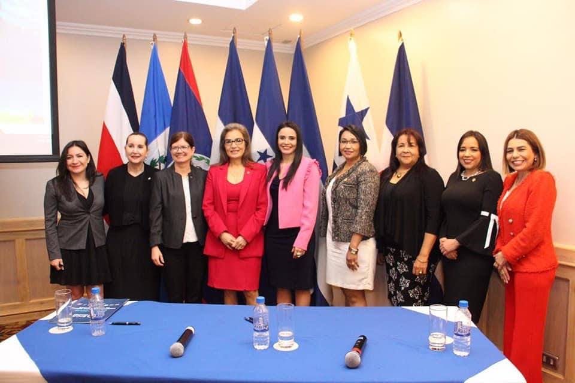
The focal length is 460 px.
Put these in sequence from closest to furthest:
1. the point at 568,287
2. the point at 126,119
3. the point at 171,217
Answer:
the point at 568,287 → the point at 171,217 → the point at 126,119

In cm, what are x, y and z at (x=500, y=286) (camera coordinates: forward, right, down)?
(287, 134, 60)

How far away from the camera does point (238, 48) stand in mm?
4707

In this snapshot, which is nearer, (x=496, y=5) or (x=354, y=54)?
(x=496, y=5)

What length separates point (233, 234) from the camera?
294 centimetres

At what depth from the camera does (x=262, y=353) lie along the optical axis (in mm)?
1513

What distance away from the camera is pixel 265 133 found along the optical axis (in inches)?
134

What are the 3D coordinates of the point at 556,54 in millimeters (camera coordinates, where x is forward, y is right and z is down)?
(2441, 1438, -736)

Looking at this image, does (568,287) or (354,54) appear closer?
(568,287)

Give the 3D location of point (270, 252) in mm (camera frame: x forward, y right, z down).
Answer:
(3027, -113, 403)

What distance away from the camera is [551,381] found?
2.57 meters

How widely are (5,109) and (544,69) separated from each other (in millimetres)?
3043

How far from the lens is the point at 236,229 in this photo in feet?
9.65

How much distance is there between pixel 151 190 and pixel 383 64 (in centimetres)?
213

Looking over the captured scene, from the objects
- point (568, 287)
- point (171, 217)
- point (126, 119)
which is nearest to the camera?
point (568, 287)

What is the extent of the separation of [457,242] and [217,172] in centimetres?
152

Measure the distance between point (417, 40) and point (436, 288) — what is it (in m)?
1.81

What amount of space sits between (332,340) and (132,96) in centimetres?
272

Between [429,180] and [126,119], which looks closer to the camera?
[429,180]

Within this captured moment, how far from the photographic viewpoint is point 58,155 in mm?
2764

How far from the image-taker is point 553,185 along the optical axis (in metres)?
2.24

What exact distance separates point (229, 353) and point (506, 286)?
1.69 meters

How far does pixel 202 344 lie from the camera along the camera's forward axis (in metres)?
1.59
